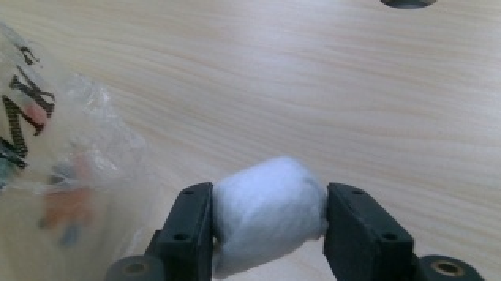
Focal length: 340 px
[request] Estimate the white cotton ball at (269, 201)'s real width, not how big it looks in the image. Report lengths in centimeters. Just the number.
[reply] 3.5
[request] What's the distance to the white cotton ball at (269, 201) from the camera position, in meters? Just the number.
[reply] 0.094
